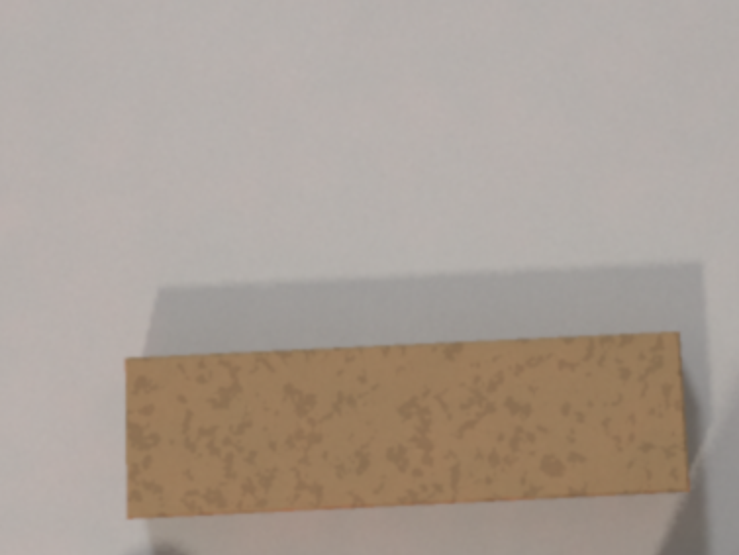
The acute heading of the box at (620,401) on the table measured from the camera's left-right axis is 2 deg.
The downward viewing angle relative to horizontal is 83 deg.
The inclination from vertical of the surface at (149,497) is 90 deg.
